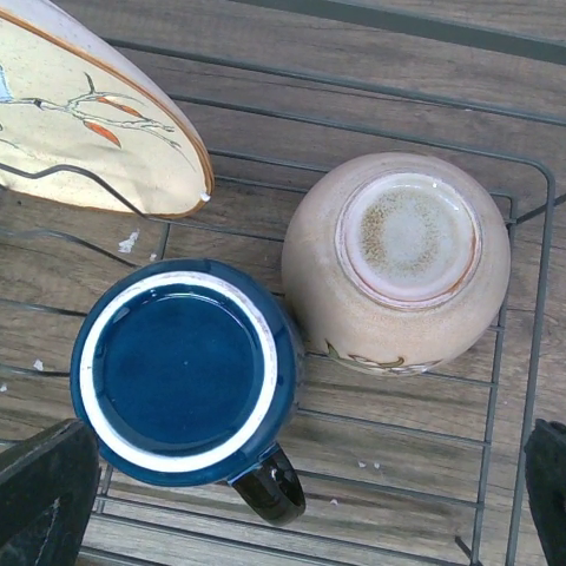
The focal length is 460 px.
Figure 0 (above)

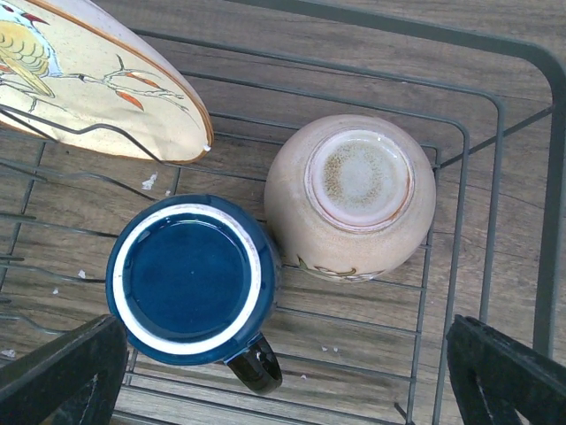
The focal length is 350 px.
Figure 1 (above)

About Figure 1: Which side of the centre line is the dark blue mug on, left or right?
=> left
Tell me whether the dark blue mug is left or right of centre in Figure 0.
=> left
